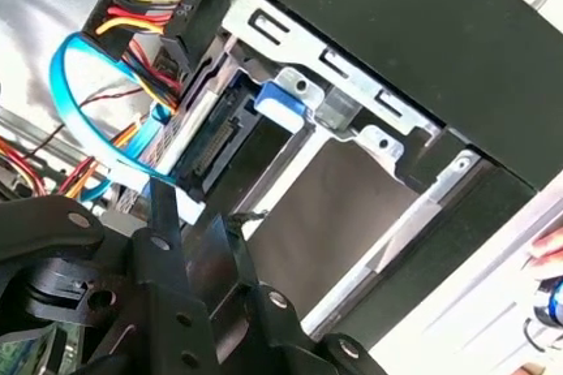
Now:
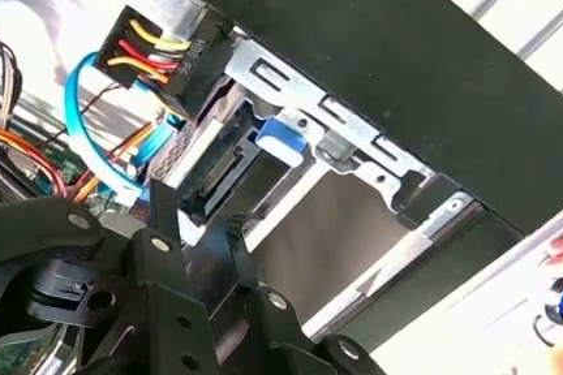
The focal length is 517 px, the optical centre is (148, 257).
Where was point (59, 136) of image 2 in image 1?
[36, 152]
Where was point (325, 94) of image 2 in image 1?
[326, 46]
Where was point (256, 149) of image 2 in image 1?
[253, 117]
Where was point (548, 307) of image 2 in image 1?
[537, 310]
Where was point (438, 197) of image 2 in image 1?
[445, 156]
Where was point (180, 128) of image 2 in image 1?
[166, 122]
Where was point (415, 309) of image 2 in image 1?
[428, 282]
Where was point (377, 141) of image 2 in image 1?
[381, 96]
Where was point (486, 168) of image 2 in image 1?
[494, 119]
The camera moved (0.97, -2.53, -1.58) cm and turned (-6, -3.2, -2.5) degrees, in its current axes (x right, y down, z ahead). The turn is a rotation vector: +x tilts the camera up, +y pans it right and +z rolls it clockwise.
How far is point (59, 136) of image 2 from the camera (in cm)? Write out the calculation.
In image 1: (36, 152)
Lens distortion: small
With the camera's turn undone = (36, 152) rotated by (6, 3.2, 2.5) degrees = (69, 91)
Shift in y = 91 − 136 = -45 px
Pixels from centre = 91 − 257 = -166 px
Depth = (focal length × move down − pixels from centre × move ahead) / shift = (517 × (-2.53) − (-166) × (-1.58)) / (-45) = (-1308.01 − 262.28) / (-45) = -1570.29 / (-45) = 34.9 cm
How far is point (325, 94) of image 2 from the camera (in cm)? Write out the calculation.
In image 1: (326, 46)
Lens distortion: small
With the camera's turn undone = (326, 46) rotated by (6, 3.2, 2.5) degrees = (380, -16)
Shift in y = -16 − 94 = -110 px
Pixels from centre = -16 − 257 = -273 px
Depth = (focal length × move down − pixels from centre × move ahead) / shift = (517 × (-2.53) − (-273) × (-1.58)) / (-110) = (-1308.01 − 431.34) / (-110) = -1739.35 / (-110) = 15.8 cm
